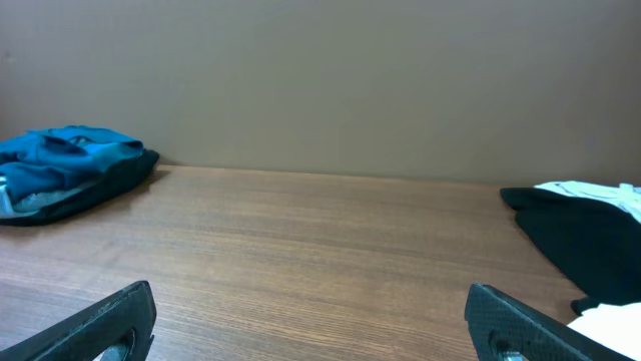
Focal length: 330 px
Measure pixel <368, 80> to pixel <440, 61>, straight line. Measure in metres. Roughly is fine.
0.12
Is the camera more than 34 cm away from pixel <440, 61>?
Yep.
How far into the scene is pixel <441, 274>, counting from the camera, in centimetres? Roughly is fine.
38
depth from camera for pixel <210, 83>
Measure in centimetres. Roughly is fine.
63
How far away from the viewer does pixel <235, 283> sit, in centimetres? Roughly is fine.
38
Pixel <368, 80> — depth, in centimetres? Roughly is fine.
56
